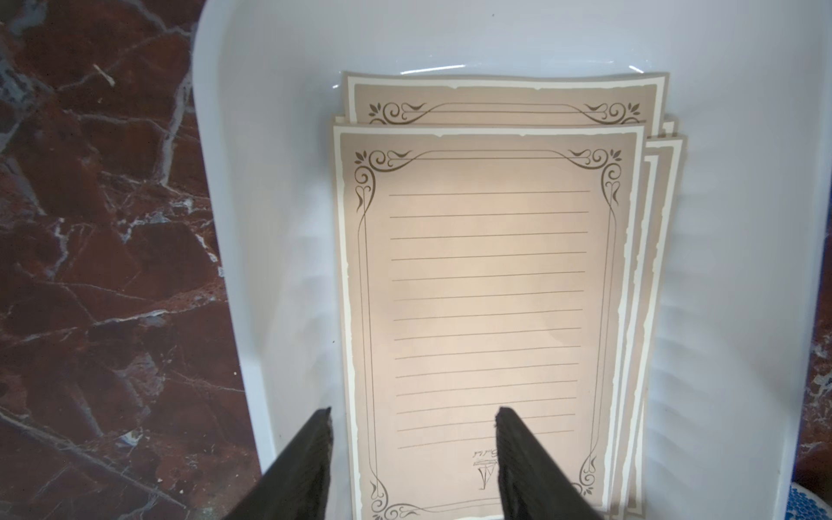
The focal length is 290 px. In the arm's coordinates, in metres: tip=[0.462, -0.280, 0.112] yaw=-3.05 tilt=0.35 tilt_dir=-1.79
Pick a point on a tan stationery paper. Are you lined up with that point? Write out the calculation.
Tan stationery paper: at (486, 221)
Spot straight below the gripper: (398, 323)
Error right in the picture: about 0.055 m
Error up in the picture: about 0.059 m
Picture right, in the arm's axes = (cos(yaw), sin(yaw)) = (cos(-3.05), sin(-3.05)) = (-0.996, -0.091)
Picture up, in the arm's axes = (-sin(yaw), cos(yaw)) = (0.091, -0.996)
Move = error right * picture right + error up * picture up = 0.055 * (-0.996, -0.091) + 0.059 * (0.091, -0.996) = (-0.049, -0.064) m
New position = tip + move = (0.462, -0.280) + (-0.049, -0.064) = (0.413, -0.344) m
Length of the move = sqrt((-0.049)^2 + (-0.064)^2) = 0.081 m
Lined up (within 0.02 m)? 0.081 >= 0.02, so no
